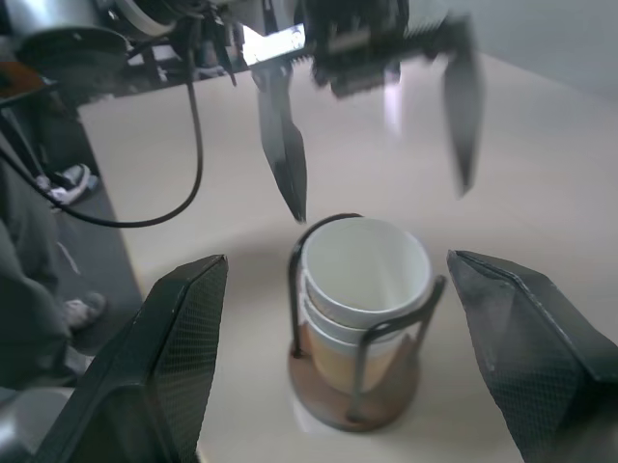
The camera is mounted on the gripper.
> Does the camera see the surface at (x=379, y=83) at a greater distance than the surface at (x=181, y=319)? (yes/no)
Yes
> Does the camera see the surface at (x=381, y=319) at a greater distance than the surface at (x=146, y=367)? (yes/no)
Yes
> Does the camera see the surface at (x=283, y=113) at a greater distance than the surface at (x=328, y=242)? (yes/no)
No
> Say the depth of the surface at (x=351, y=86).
About 177mm
